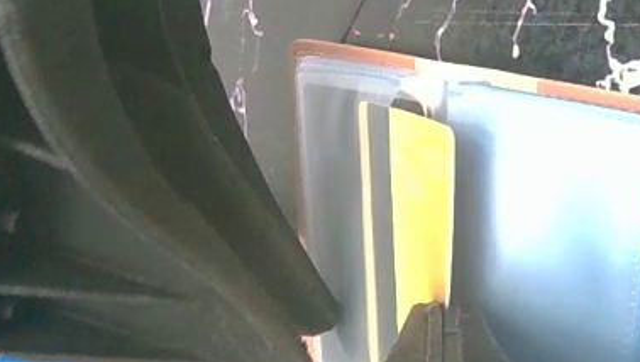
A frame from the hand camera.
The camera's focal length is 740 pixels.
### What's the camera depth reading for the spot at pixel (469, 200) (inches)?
I'd estimate 6.1 inches.

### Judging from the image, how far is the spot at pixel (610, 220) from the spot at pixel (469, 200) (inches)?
Roughly 1.5 inches.

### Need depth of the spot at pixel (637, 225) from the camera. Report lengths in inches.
4.6 inches from the camera.

